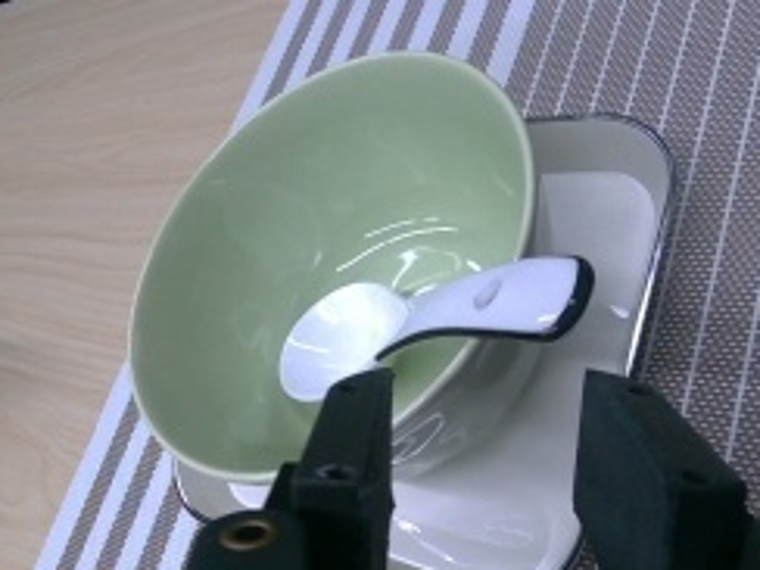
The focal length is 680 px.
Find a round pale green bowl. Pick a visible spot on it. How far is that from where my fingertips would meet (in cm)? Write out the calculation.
Where the fingertips would meet: pixel (473, 413), depth ≈ 11.2 cm
Round pale green bowl: pixel (369, 185), depth ≈ 21.3 cm
Forward = object depth - fingertip depth = 21.3 - 11.2 = 10.1 cm
Right of the fingertips ≈ -2.5 cm
Down from the fingertips ≈ -6.6 cm
Total distance = √(forward² + right² + down²) = √(10.1² + (-2.5)² + (-6.6)²) = 12.3 cm
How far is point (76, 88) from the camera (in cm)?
44.8
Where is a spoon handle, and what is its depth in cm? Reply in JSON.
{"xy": [518, 300], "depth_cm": 12.4}
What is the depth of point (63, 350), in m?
0.334
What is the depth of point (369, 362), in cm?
19.9
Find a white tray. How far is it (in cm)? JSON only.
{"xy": [487, 531], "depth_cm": 18.9}
